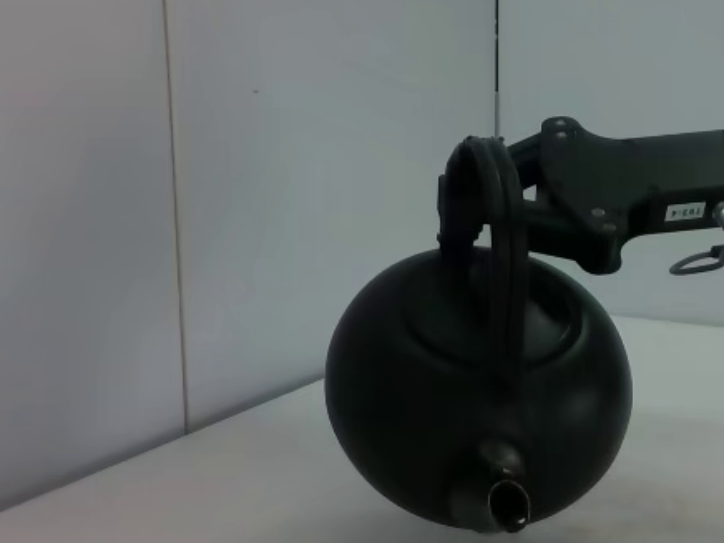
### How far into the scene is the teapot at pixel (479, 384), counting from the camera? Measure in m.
0.368 metres

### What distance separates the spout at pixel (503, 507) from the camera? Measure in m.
0.352 metres

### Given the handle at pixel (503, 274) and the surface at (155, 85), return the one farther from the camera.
the surface at (155, 85)

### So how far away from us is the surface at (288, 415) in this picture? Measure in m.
0.672 metres

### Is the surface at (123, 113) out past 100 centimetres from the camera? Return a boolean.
false

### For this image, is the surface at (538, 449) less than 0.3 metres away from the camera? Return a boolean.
false

